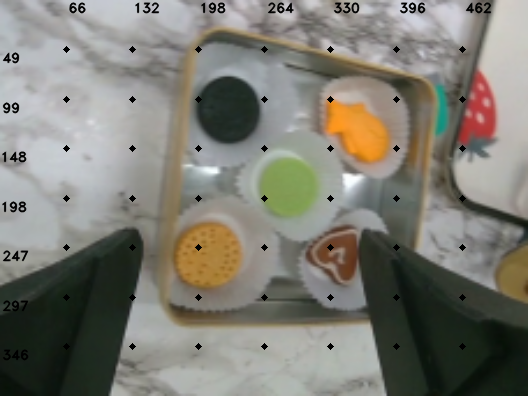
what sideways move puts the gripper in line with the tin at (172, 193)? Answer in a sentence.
I'd say 2.0 inches to the left.
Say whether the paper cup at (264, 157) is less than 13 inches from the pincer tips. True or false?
True
